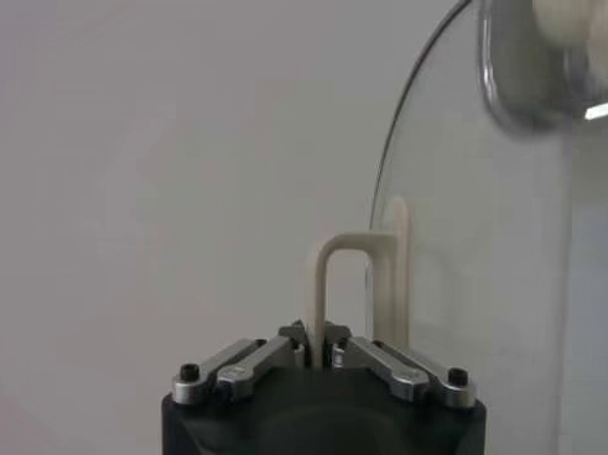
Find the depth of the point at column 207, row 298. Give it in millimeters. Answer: Approximately 528 millimeters.
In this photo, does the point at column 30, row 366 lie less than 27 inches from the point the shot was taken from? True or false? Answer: true
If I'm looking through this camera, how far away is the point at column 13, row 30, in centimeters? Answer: I'd say 56 centimeters.
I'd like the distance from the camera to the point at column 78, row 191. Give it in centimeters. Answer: Approximately 54 centimeters.
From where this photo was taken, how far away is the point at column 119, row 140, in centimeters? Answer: About 55 centimeters from the camera.
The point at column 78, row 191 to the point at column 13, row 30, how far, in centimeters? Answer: approx 25 centimeters
